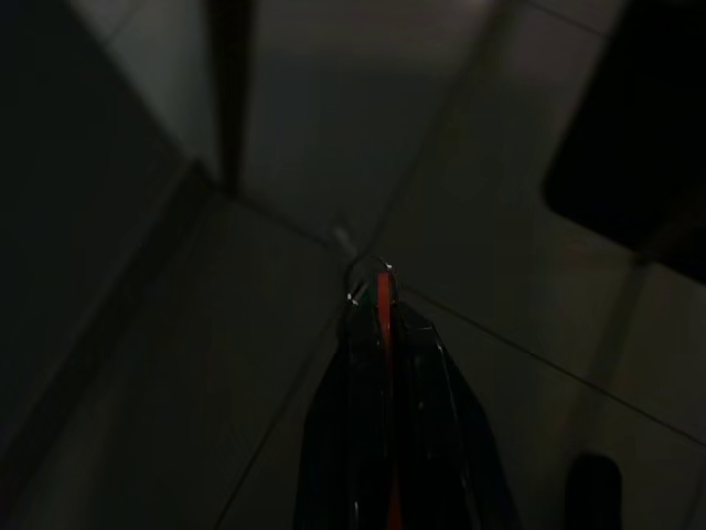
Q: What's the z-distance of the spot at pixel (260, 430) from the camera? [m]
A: Looks like 0.638 metres.
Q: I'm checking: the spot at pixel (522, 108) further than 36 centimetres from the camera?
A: yes
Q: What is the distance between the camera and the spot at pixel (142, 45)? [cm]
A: Depth: 79.3 centimetres.
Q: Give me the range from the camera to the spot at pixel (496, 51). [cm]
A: Close to 78.6 centimetres.
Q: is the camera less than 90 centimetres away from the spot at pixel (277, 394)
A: yes
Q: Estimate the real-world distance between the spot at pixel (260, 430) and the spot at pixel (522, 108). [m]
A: Close to 0.684 metres.
